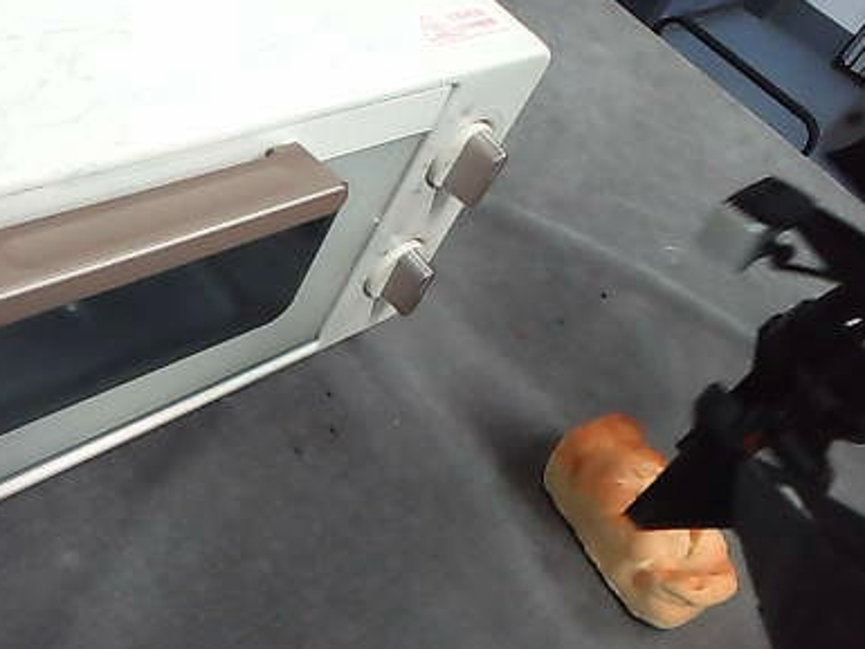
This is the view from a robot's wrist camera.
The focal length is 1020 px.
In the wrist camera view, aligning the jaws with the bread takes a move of one hundred thirty-nine millimetres to the right and two hundred thirty-eight millimetres down.
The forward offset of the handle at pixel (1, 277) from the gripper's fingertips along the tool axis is one hundred thirty-three millimetres.
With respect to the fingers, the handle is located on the left.
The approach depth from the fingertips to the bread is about two hundred eighty-eight millimetres.
